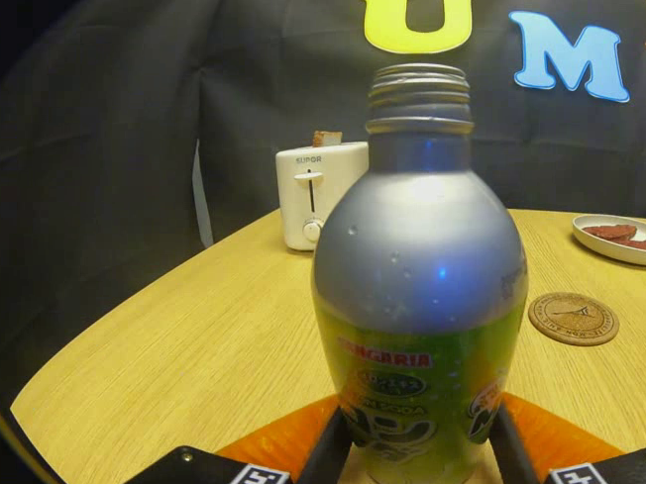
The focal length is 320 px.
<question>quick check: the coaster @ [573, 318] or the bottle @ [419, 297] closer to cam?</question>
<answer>Weighing the coaster @ [573, 318] against the bottle @ [419, 297] for camera distance, the nearer is the bottle.</answer>
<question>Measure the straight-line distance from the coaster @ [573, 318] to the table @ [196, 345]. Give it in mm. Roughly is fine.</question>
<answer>A straight line from the coaster @ [573, 318] to the table @ [196, 345] would be 356mm long.</answer>
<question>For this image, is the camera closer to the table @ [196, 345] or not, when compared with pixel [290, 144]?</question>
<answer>yep</answer>
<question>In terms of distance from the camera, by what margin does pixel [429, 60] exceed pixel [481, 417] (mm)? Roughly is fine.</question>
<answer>Pixel [429, 60] is more remote from the camera than pixel [481, 417] by 555mm.</answer>
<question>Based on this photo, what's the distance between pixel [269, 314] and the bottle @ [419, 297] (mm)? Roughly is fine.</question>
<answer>The estimated distance from the bottle @ [419, 297] to pixel [269, 314] is 273mm.</answer>
